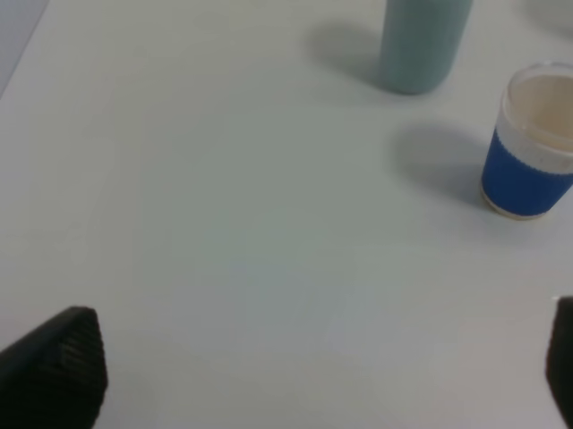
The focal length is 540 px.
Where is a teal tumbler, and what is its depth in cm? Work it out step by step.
Position in the image: (421, 40)
Edge pixels: (381, 39), (456, 49)
Span in the image = sqrt((456 - 381)**2 + (49 - 39)**2) = 76 px
True span ~ 5.8 cm
Distance = focal length * true span / span in the image = 540 * 5.8 / 76 = 41.2 cm
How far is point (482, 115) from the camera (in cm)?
44.4
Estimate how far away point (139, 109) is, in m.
0.447
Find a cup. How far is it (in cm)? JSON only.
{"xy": [533, 144], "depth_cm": 32.4}
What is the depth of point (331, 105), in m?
0.452
